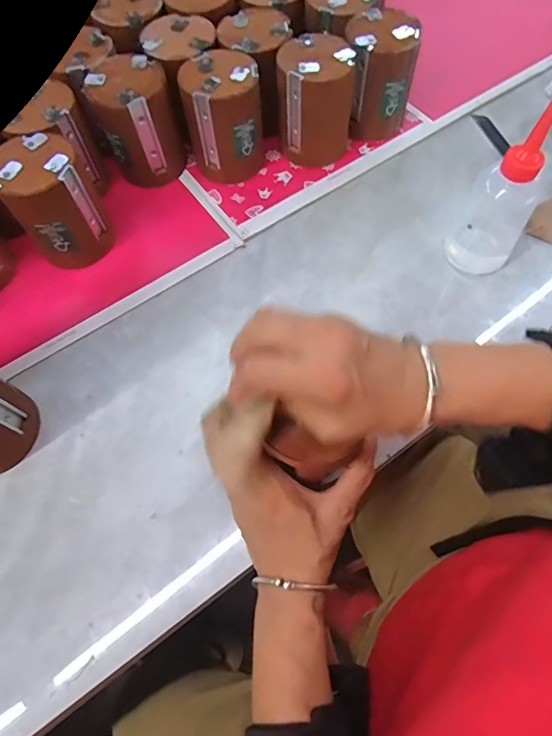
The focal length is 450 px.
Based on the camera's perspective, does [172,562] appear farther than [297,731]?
Yes

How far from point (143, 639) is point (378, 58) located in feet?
1.815

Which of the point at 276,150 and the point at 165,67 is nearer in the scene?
the point at 165,67

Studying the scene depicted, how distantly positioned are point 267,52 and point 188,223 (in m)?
0.187

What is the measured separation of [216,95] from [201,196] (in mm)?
108

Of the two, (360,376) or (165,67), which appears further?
(165,67)

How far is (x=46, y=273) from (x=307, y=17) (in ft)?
1.311

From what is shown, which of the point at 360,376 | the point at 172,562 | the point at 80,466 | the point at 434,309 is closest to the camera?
the point at 360,376

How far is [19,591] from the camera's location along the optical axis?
343 mm

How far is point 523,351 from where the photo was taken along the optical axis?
256 mm

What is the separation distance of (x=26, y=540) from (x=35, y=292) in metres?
0.249

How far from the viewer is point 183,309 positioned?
0.440 metres

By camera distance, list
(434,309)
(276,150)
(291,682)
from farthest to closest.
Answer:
(276,150) > (434,309) > (291,682)

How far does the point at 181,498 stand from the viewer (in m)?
0.367

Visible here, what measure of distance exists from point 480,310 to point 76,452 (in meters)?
0.395

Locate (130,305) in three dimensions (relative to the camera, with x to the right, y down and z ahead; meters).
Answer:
(-0.144, -0.062, 0.444)

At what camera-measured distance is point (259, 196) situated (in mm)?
499

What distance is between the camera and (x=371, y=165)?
511 millimetres

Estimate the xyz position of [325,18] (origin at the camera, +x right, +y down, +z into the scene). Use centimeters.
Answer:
(5.4, -37.7, 48.5)

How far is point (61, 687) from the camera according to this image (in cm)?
31.3

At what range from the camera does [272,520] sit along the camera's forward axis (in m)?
0.300

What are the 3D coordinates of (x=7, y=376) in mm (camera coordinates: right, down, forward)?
(-233, 7, 390)

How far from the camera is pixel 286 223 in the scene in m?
0.479
